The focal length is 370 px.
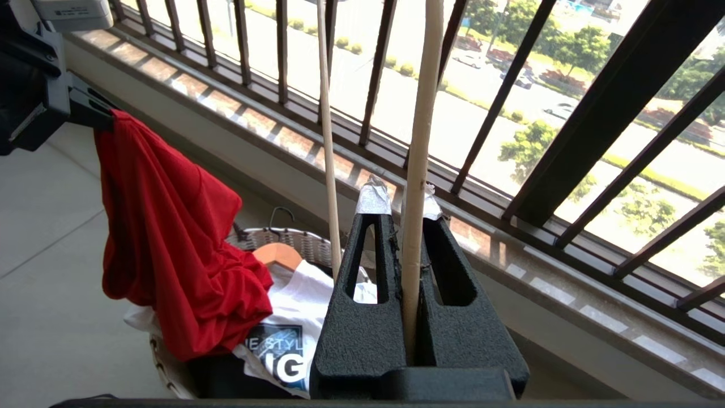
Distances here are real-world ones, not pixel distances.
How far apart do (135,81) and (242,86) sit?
0.396 metres

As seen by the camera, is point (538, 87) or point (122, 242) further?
point (538, 87)

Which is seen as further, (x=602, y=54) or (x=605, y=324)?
(x=605, y=324)

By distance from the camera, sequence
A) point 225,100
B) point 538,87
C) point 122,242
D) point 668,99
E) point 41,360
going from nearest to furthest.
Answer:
point 122,242, point 668,99, point 538,87, point 41,360, point 225,100

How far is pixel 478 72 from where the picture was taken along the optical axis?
693 millimetres

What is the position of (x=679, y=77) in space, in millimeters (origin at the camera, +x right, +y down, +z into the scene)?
(460, -184, 544)

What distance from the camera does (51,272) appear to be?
93.2cm

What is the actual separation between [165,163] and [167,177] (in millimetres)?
17

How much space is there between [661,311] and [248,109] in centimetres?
106.0

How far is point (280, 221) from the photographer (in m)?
1.124

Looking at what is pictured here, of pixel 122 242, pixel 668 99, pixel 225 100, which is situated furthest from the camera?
pixel 225 100

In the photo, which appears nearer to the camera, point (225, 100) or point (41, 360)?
point (41, 360)

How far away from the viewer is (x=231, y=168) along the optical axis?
1.149 meters

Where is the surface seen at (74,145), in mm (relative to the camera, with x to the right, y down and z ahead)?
(-960, -187, 1204)

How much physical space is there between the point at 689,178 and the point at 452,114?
42.0 centimetres

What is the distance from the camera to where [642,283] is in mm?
744

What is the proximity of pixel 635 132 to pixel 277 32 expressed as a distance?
73.7cm

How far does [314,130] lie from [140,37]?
0.647 m

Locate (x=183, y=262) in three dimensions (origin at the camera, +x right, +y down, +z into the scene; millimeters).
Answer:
(-227, 73, 456)

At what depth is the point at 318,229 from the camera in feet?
3.664

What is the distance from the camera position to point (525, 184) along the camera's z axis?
747mm

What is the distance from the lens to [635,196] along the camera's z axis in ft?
2.253

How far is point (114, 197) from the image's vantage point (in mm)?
401
